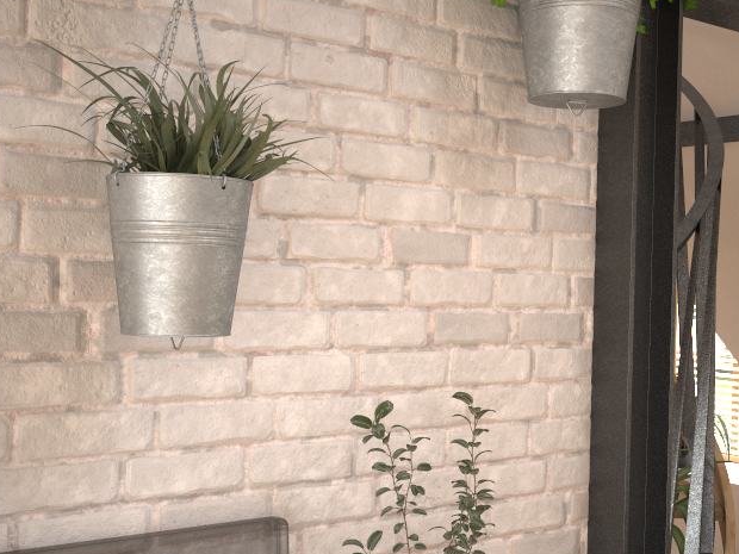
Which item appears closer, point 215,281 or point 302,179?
point 215,281

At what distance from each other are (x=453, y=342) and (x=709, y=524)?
137cm

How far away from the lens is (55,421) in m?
1.49

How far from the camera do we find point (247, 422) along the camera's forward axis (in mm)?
1657

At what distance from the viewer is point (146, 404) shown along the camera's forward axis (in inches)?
61.6

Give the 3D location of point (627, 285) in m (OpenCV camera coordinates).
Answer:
(0.50, 0.02, 2.02)

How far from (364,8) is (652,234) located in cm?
78

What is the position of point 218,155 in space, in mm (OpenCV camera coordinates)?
(-188, -153, 1340)

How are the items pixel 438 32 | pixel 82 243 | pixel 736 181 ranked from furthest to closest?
pixel 736 181 → pixel 438 32 → pixel 82 243

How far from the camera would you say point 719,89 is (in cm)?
406

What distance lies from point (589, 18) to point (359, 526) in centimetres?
93

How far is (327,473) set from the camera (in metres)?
1.74

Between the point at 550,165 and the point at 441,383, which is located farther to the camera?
the point at 550,165

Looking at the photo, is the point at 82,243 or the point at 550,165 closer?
the point at 82,243

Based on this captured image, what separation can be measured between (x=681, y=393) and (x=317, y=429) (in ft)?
3.96

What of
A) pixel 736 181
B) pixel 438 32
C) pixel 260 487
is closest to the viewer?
pixel 260 487

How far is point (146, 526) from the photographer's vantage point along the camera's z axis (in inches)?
61.6

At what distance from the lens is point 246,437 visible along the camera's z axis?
5.44ft

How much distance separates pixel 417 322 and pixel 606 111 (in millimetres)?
610

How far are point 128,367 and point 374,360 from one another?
430mm

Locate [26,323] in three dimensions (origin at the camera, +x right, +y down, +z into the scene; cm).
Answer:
(-46, 6, 146)

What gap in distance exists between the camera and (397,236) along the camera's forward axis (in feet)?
5.95

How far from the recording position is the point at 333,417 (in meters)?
1.75
